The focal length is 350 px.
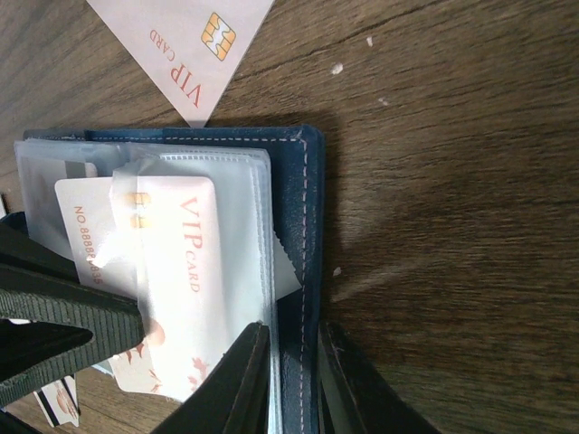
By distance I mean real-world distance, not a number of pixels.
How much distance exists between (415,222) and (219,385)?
5.2cm

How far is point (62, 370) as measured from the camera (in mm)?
115

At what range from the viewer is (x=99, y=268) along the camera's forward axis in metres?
0.117

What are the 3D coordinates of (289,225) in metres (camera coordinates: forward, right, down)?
(0.088, 0.000, 0.002)

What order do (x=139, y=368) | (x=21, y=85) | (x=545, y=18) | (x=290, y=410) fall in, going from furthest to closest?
(x=21, y=85), (x=139, y=368), (x=290, y=410), (x=545, y=18)

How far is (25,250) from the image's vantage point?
0.380ft

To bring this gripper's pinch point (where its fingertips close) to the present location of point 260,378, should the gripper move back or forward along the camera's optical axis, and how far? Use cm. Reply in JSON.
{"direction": "back", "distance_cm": 2.0}

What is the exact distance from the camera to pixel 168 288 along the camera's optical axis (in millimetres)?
108

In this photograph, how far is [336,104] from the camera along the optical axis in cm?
8.4

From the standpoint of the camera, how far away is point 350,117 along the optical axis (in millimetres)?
82

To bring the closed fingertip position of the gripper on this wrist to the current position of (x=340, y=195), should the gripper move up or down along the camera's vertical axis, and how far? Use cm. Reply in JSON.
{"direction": "up", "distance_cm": 4.0}

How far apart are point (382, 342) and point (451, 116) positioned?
5.6cm

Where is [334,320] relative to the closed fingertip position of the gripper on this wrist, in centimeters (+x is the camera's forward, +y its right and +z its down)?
(0.0, 1.1, -0.6)

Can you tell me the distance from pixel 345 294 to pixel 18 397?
111 millimetres

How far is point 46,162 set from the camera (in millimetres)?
133

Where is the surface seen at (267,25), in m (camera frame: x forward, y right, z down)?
(0.090, -0.005, -0.049)

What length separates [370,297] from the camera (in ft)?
0.290

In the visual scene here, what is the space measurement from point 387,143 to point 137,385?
123mm

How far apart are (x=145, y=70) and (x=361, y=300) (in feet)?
0.333

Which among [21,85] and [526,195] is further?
[21,85]

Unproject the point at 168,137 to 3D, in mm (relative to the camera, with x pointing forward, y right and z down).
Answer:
(110, -37, -25)

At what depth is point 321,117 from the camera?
3.40 inches

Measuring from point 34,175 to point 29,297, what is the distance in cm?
5.7

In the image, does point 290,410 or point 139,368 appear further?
point 139,368

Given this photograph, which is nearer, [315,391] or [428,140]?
[428,140]

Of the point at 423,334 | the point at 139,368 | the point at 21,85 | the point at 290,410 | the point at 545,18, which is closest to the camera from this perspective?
the point at 545,18

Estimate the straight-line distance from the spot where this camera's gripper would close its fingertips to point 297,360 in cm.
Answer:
0.6
